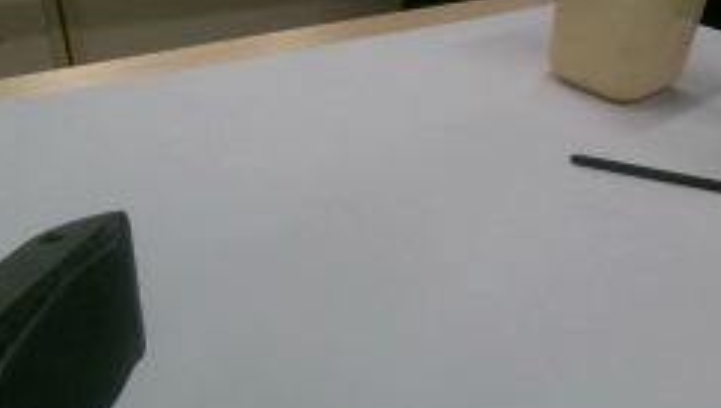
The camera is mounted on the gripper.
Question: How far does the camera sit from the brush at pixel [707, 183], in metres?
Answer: It's 0.358 metres away.

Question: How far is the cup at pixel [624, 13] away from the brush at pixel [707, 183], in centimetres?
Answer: That's roughly 13.3 centimetres.

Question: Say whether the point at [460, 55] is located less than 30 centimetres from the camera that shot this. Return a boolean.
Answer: False

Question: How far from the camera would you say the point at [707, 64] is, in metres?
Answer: Depth: 0.535 metres.

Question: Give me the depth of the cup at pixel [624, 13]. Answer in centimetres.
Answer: 42.1 centimetres or so.

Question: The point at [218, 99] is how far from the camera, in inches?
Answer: 16.9 inches or so.

